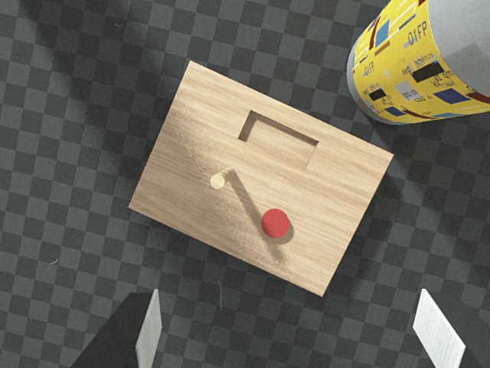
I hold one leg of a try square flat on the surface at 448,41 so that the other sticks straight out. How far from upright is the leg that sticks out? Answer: roughly 90 degrees
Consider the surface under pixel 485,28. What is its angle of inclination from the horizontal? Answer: roughly 62 degrees
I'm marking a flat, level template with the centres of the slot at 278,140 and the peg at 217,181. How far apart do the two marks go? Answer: roughly 3.1 cm
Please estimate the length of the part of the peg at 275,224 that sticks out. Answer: roughly 0.6 cm
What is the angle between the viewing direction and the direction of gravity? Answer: roughly 6 degrees
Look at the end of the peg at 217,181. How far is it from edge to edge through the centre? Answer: roughly 0.6 cm
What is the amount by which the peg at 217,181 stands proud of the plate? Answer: roughly 5.5 cm
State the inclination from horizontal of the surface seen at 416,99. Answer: roughly 90 degrees
